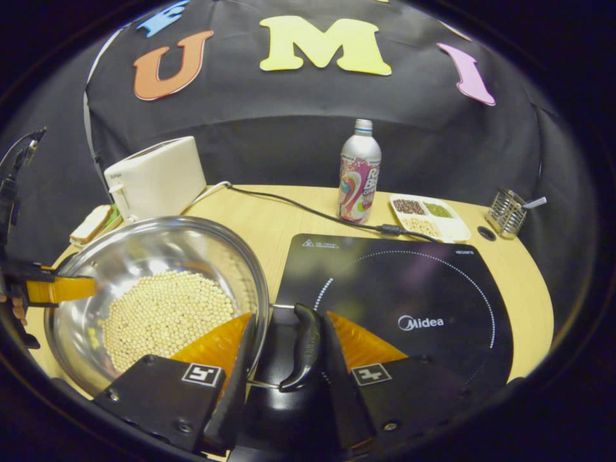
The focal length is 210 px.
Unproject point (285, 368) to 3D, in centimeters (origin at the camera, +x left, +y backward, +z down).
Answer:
(1.3, -12.3, 11.8)

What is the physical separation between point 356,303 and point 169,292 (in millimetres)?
208

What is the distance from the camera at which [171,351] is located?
0.428 ft

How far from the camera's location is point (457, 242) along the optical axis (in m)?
0.302

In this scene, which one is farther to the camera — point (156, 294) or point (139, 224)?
point (139, 224)

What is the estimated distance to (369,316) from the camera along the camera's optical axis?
0.160 metres

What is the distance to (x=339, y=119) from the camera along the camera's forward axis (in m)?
0.470

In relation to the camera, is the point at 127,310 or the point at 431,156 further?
the point at 431,156

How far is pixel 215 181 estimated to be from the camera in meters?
0.603

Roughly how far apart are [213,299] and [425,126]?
65.8cm

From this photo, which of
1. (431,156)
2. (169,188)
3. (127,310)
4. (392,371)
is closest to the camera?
(392,371)

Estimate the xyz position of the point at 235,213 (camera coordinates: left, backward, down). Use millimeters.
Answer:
(139, -380, -38)

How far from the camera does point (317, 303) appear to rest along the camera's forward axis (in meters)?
0.173

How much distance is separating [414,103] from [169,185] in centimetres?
64.9

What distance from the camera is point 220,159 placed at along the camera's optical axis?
1.825ft

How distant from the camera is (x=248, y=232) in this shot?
1.095 feet

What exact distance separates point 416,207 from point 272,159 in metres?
0.409
